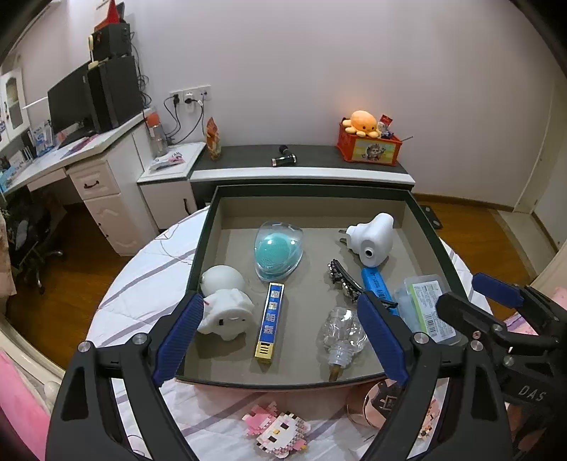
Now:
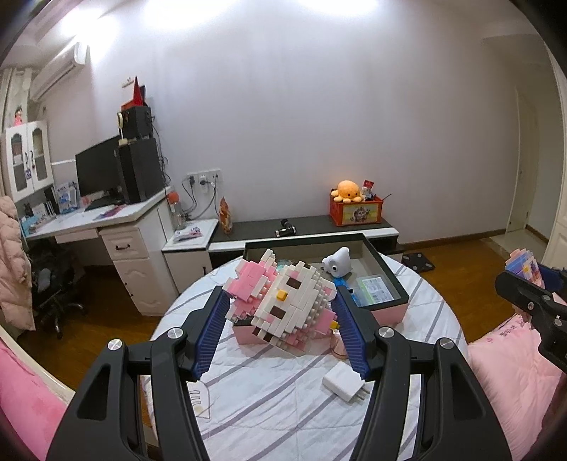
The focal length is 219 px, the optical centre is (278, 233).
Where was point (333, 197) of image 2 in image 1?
[345, 127]
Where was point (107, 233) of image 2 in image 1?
[74, 171]
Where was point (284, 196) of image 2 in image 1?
[285, 119]
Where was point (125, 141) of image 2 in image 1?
[95, 64]
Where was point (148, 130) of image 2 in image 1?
[125, 48]
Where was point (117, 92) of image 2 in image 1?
[91, 14]
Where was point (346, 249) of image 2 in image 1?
[388, 219]
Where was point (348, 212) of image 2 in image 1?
[360, 147]
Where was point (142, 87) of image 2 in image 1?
[121, 5]
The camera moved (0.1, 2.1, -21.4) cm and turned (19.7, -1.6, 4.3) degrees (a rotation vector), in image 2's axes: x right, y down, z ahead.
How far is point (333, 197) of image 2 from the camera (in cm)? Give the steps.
In image 1: (345, 127)
Lens distortion: too large to triangulate
Estimated depth ~ 136.5 cm
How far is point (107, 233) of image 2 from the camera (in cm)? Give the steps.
In image 1: (74, 171)
Lens distortion: too large to triangulate
Estimated depth ~ 94.6 cm
